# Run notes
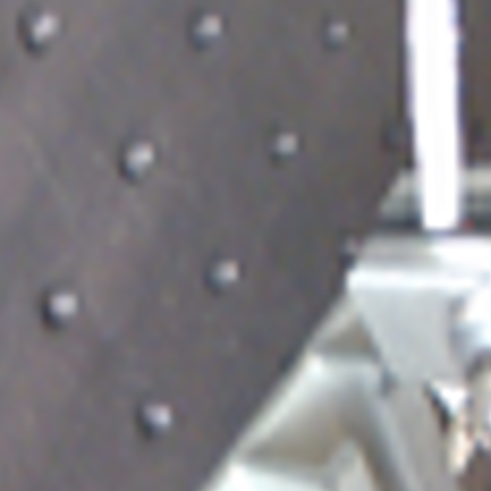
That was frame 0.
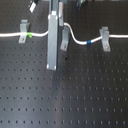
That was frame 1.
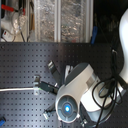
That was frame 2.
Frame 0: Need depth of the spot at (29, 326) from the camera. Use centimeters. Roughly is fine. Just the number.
14
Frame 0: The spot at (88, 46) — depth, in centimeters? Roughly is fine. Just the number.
15
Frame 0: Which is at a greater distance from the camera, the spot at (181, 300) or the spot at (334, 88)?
spot at (334, 88)
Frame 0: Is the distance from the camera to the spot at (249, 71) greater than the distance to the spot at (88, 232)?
Yes.
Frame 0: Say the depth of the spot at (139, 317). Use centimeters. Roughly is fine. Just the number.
16
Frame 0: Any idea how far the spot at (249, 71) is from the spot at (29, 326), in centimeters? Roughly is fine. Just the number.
6
